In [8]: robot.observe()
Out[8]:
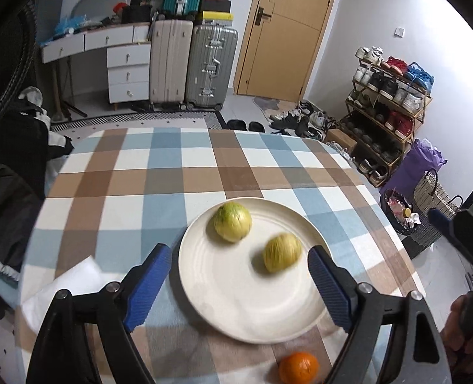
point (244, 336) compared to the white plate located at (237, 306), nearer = point (244, 336)
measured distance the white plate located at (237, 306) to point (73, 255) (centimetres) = 25.3
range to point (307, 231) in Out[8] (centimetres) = 31.5
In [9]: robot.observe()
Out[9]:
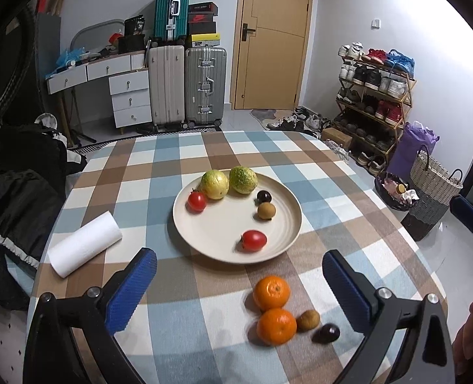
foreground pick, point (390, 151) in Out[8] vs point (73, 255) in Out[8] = point (73, 255) in Out[8]
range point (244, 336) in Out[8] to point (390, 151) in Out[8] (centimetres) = 184.8
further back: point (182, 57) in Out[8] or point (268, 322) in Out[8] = point (182, 57) in Out[8]
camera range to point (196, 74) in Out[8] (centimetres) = 154.3
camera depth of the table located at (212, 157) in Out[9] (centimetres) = 52.7
